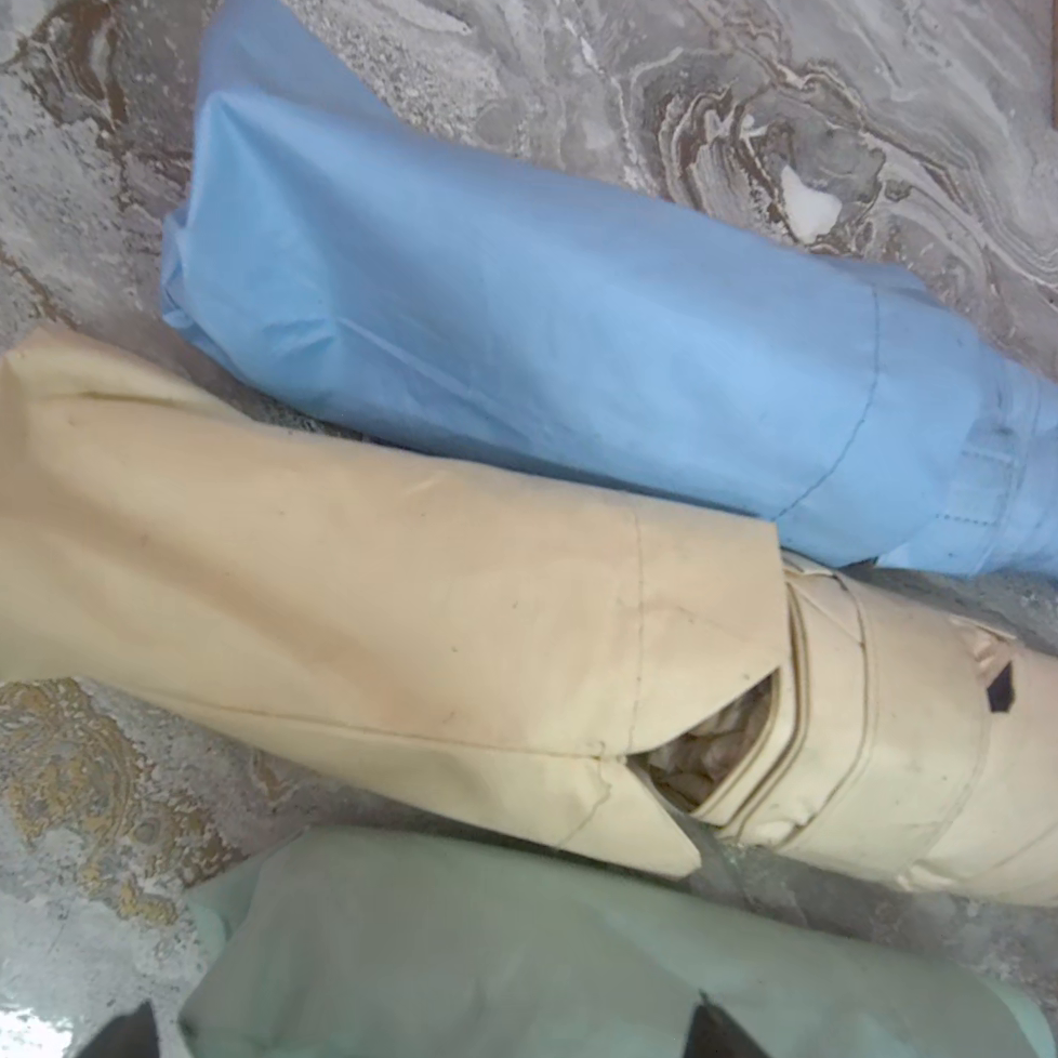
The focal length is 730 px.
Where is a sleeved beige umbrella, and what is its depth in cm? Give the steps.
Position in the image: (569, 663)
Opposite edges: (531, 840), (618, 492)
Size in the image = √((618 - 531)² + (840 - 492)²) = 359 px
Physical size ≈ 6.7 cm
Depth = focal length · physical size / size in the image = 730 · 6.7 / 359 = 13.6 cm
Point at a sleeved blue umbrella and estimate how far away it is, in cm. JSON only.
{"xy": [481, 307], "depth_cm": 13.1}
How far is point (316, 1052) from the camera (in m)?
0.11
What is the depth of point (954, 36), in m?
0.23
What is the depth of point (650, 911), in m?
0.15
